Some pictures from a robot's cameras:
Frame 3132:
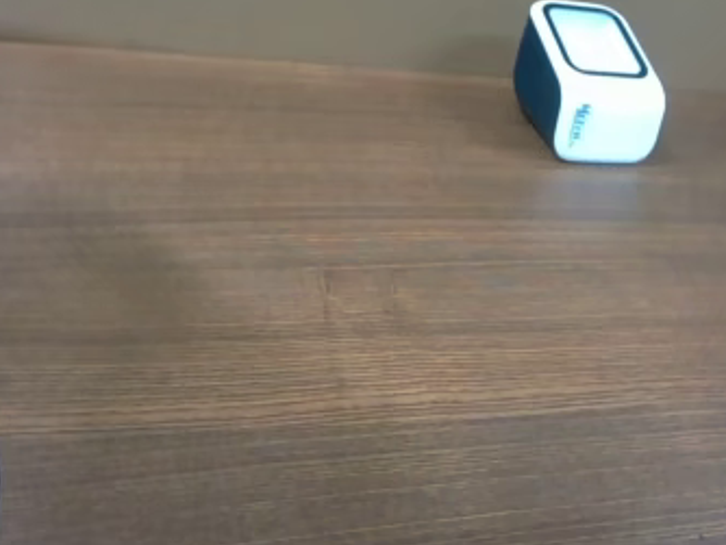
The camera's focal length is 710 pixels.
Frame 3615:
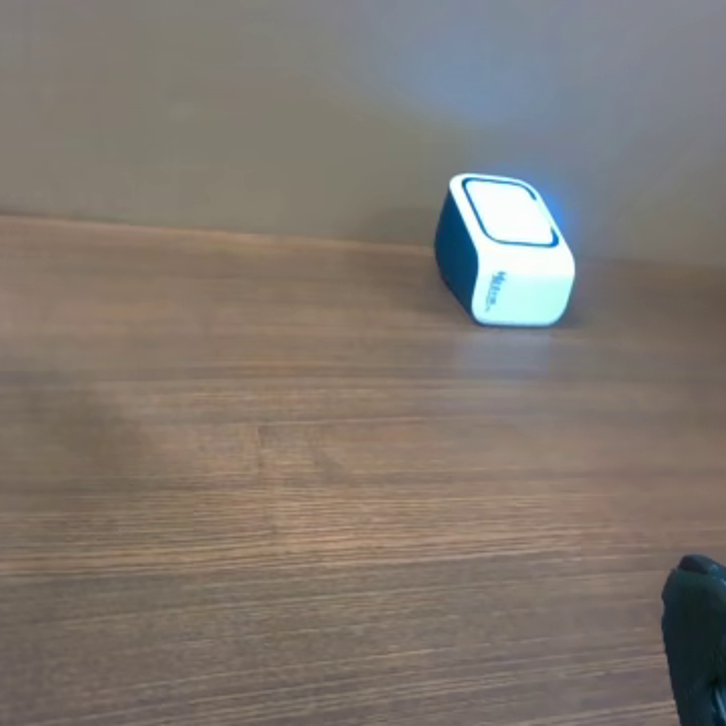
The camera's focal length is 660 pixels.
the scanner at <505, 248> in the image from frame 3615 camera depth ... 20 inches
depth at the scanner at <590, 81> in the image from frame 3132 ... 20 inches
